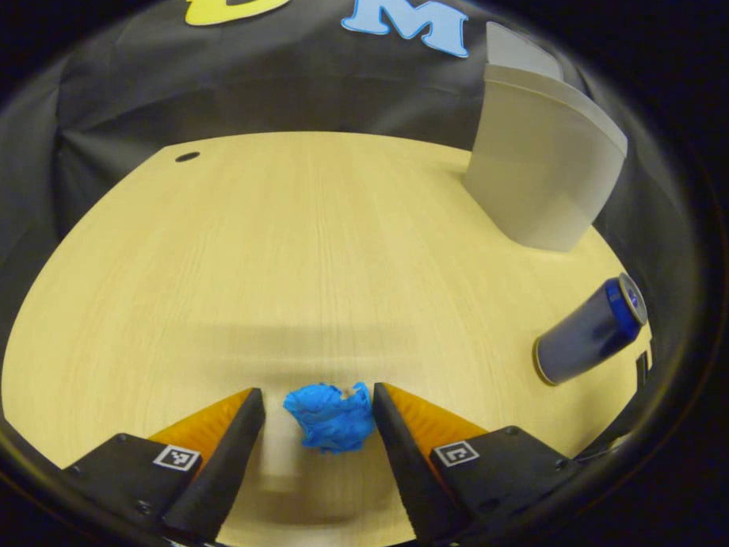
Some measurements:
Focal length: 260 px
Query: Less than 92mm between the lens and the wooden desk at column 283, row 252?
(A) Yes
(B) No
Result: B
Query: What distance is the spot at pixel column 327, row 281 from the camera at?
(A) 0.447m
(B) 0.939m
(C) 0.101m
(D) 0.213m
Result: D
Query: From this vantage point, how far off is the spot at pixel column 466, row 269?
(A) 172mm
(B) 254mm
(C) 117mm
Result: B
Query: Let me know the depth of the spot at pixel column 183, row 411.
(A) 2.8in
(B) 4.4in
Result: B
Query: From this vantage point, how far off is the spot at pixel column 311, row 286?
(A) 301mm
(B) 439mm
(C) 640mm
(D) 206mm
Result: D
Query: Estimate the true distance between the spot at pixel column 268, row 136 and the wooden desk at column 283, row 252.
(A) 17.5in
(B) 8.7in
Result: A
